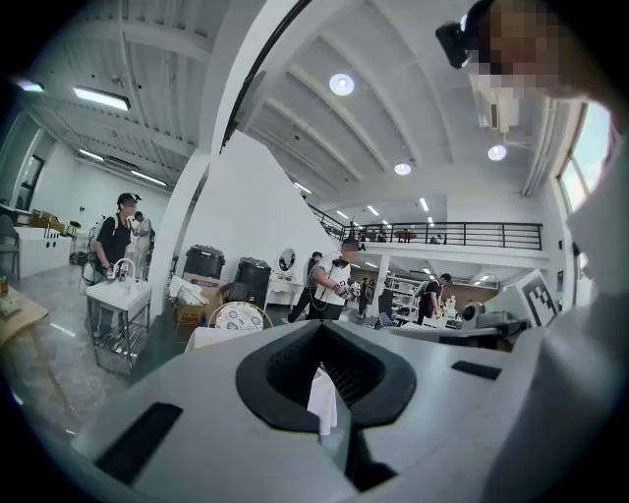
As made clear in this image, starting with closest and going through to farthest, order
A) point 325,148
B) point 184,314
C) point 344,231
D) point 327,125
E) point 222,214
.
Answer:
point 184,314, point 222,214, point 327,125, point 325,148, point 344,231

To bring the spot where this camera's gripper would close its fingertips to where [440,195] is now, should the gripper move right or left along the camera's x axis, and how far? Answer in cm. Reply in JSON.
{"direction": "right", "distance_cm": 452.1}

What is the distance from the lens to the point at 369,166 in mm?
5912

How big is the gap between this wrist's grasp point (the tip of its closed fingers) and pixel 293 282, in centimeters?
340.5

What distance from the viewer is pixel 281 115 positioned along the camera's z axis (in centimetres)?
412.8

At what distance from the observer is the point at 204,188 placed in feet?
7.362

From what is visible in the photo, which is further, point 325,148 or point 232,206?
point 325,148

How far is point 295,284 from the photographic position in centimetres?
340.8

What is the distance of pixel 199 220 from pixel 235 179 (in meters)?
1.073

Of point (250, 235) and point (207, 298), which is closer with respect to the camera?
point (207, 298)

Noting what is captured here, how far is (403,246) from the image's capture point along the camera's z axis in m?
4.661

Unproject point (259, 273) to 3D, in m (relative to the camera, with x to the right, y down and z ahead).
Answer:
(-0.930, 0.382, 2.338)

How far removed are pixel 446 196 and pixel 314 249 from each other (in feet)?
16.509

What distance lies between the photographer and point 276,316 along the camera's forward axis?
110.74 inches

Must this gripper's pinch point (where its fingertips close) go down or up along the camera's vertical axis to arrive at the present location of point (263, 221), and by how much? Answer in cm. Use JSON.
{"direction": "up", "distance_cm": 67.6}

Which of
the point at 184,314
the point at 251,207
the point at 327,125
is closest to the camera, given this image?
the point at 184,314

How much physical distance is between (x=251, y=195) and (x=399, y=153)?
18.235 ft

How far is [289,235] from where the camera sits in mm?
3475

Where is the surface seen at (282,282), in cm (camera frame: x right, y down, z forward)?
(-74.5, 70.4, 317.1)

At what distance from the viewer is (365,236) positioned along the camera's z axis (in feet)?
21.702

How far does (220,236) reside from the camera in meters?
2.494

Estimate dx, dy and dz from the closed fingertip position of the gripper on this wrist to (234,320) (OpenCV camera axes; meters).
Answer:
(-0.668, 0.514, 0.931)

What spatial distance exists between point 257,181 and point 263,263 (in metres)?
1.820

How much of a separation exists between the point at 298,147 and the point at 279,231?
4656 mm

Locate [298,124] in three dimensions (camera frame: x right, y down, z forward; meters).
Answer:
(-0.652, -4.528, 4.346)

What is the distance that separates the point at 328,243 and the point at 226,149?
3.472m

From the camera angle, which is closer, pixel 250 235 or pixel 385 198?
pixel 250 235
